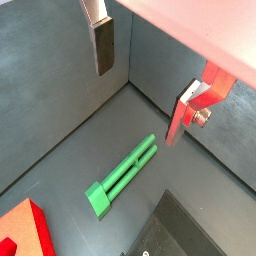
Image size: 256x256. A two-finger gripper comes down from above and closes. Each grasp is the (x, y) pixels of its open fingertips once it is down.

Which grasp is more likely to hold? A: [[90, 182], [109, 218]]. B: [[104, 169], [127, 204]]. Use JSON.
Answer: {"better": "B", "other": "off_balance"}

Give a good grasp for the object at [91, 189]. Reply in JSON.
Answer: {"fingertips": [[114, 162], [137, 187]]}

